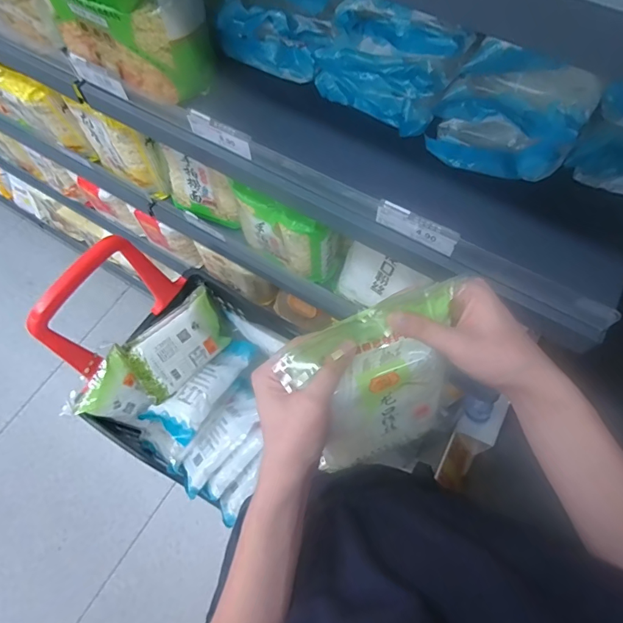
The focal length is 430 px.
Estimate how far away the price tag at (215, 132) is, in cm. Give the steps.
Edge pixels: (187, 117), (250, 148)
Actual span: about 9.6 cm
Span in pixels = sqrt((250 - 187)^2 + (148 - 117)^2) = 70 px
Distance = focal length * actual span / span in pixels = 430 * 9.6 / 70 = 59.0 cm
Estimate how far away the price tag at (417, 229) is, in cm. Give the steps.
Edge pixels: (377, 208), (455, 246)
Actual span: about 10.5 cm
Span in pixels = sqrt((455 - 377)^2 + (246 - 208)^2) = 87 px
Distance = focal length * actual span / span in pixels = 430 * 10.5 / 87 = 51.9 cm
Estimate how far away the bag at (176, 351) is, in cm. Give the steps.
Edge pixels: (136, 379), (219, 312)
Actual span: about 23.9 cm
Span in pixels = sqrt((219 - 136)^2 + (379 - 312)^2) = 107 px
Distance = focal length * actual span / span in pixels = 430 * 23.9 / 107 = 96.0 cm
